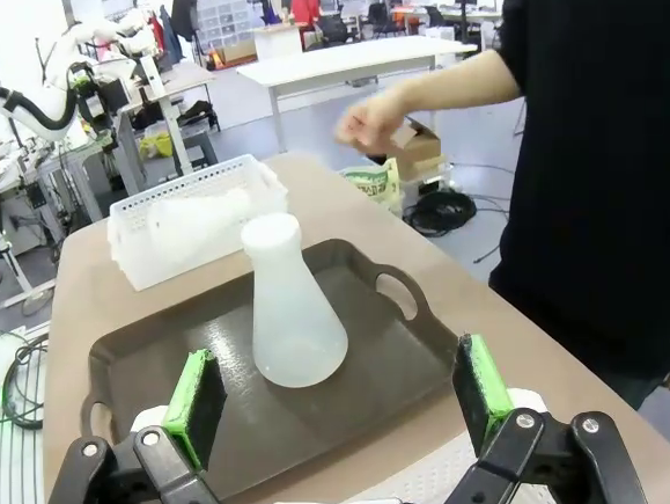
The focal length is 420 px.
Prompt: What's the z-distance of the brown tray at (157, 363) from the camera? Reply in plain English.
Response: From the lens, the brown tray at (157, 363) is about 18.8 inches away.

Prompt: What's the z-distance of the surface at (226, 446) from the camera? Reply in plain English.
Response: From the lens, the surface at (226, 446) is about 14.9 inches away.

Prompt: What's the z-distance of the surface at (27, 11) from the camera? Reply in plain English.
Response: From the lens, the surface at (27, 11) is about 97.5 inches away.

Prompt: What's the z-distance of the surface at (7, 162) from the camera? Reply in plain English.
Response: From the lens, the surface at (7, 162) is about 67.3 inches away.

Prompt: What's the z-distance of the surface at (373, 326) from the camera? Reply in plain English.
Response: From the lens, the surface at (373, 326) is about 19.1 inches away.

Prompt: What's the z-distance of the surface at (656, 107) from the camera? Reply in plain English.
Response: From the lens, the surface at (656, 107) is about 11.7 inches away.

